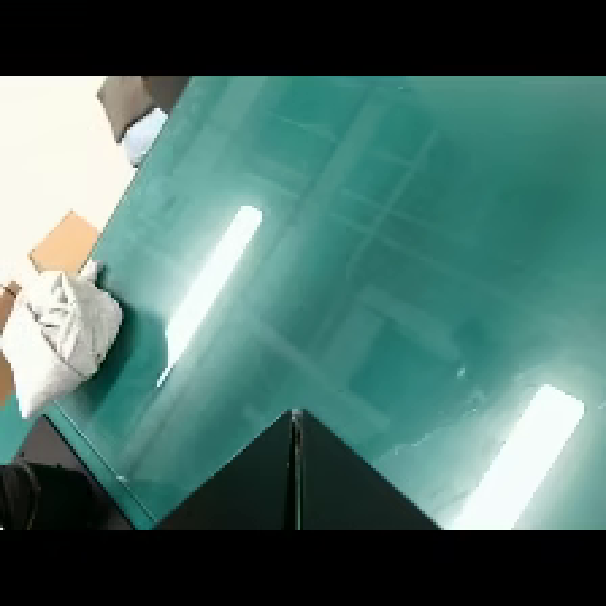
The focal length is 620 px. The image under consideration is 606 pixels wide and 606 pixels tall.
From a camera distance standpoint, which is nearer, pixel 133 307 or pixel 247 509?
pixel 247 509

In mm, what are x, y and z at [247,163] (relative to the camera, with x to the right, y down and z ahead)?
(-18, -203, 728)

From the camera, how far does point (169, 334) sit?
72.2 cm

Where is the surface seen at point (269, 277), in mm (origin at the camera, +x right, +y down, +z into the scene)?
(6, -62, 652)

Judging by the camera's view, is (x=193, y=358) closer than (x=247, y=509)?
No

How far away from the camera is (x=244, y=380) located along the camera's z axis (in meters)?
0.629

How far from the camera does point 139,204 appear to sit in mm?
838

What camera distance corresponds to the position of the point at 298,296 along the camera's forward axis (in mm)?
619

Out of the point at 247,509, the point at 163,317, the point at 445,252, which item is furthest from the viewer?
the point at 163,317

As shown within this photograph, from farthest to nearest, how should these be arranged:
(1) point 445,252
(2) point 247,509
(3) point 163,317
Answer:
(3) point 163,317, (1) point 445,252, (2) point 247,509

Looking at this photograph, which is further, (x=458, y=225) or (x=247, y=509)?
(x=458, y=225)

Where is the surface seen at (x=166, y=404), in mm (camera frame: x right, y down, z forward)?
(-107, 75, 689)

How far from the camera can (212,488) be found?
120 millimetres

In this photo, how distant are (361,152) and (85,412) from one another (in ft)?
1.477

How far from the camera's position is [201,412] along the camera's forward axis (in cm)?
65.2

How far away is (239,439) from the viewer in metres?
0.609

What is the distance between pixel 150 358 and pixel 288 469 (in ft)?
2.010

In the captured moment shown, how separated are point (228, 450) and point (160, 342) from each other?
0.581 ft

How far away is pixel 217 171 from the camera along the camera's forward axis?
2.485 feet

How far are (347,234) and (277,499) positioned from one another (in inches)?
20.03

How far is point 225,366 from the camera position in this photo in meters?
0.651

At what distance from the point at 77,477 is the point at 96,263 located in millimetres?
293

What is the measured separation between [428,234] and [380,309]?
3.10 inches
